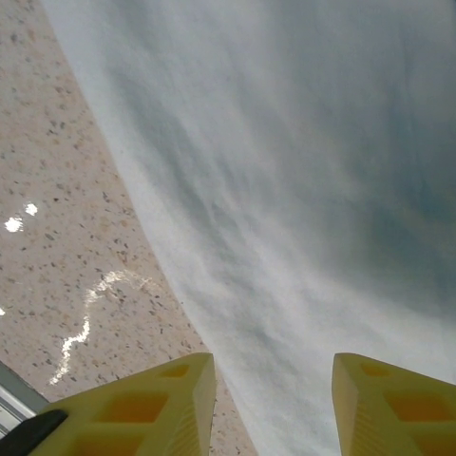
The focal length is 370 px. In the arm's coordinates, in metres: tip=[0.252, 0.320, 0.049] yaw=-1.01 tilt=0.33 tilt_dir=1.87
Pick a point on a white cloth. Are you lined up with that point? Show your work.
White cloth: at (292, 140)
Spot straight below the gripper: (307, 293)
Error right in the picture ~ -0.005 m
Error up in the picture ~ 0.052 m
Picture right, in the arm's axes = (cos(yaw), sin(yaw)) = (cos(-1.01), sin(-1.01)) = (0.532, -0.847)
Picture up, in the arm's axes = (-sin(yaw), cos(yaw)) = (0.847, 0.532)
Move = error right * picture right + error up * picture up = -0.005 * (0.532, -0.847) + 0.052 * (0.847, 0.532) = (0.041, 0.032) m
Goal = tip + move = (0.252, 0.320) + (0.041, 0.032) = (0.293, 0.352) m
Length of the move = sqrt(0.041**2 + 0.032**2) = 0.052 m
Lined up (within 0.02 m)? 0.052 >= 0.02, so no
